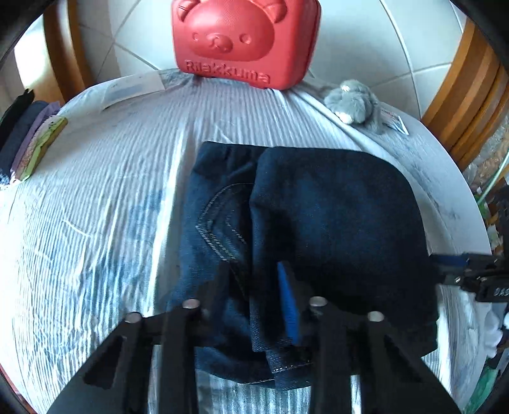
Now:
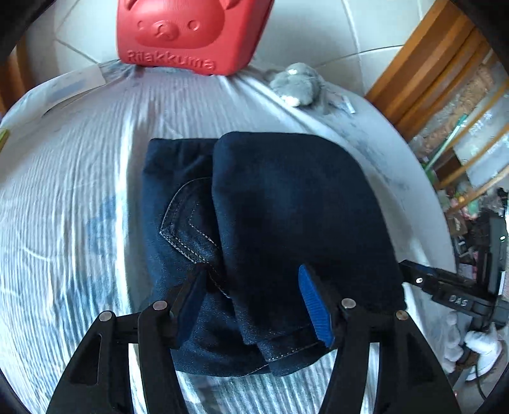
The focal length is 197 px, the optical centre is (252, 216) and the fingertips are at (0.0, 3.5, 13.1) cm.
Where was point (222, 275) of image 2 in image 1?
[247, 277]
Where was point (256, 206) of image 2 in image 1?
[291, 214]
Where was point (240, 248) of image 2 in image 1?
[268, 252]
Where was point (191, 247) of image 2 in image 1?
[224, 244]
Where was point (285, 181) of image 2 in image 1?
[326, 193]
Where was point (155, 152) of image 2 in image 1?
[206, 154]
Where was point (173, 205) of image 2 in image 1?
[214, 204]
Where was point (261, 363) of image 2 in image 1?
[269, 373]
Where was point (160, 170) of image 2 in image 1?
[208, 171]
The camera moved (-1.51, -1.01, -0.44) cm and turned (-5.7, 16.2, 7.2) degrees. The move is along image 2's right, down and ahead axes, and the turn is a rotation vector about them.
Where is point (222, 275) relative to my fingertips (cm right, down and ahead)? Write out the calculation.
Match in image 1: (247, 277)
Lens distortion: small
Without the rotation = (247, 277) rotated by (5.7, -16.2, -7.2) degrees = (197, 262)
Parallax in x = 197 − 222 = -25 px
Pixels from centre = 197 − 252 = -55 px
Depth = (focal length × move right − pixels from centre × move ahead) ÷ parallax = (197 × (-1.51) − (-55) × (-0.44)) ÷ (-25) = (-297.47 − 24.2) ÷ (-25) = -321.67 ÷ (-25) = 12.9 cm
Right of the camera ≈ -2.1 cm
Down from the camera ≈ 4.0 cm
From the fingertips = (right, down, depth) − fingertips = (-2.1, 4.0, 12.9) − (0.0, 3.5, 13.1) = (-2.1, 0.5, -0.2) cm
Would the fingertips close on that exact spot? maybe
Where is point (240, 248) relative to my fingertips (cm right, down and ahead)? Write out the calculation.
Match in image 1: (268, 252)
Lens distortion: small
Without the rotation = (268, 252) rotated by (5.7, -16.2, -7.2) degrees = (215, 234)
Parallax in x = 215 − 240 = -25 px
Pixels from centre = 215 − 252 = -37 px
Depth = (focal length × move right − pixels from centre × move ahead) ÷ parallax = (197 × (-1.51) − (-37) × (-0.44)) ÷ (-25) = (-297.47 − 16.28) ÷ (-25) = -313.75 ÷ (-25) = 12.6 cm
Right of the camera = (x − centre x) × depth ÷ focal length = (240 − 252) × 12.6 ÷ 197 = -0.8 cm
Down from the camera = (y − centre y) × depth ÷ focal length = (248 − 216) × 12.6 ÷ 197 = 2.0 cm
From the fingertips = (right, down, depth) − fingertips = (-0.8, 2.0, 12.6) − (0.0, 3.5, 13.1) = (-0.8, -1.5, -0.5) cm
Would the fingertips close on that exact spot? maybe
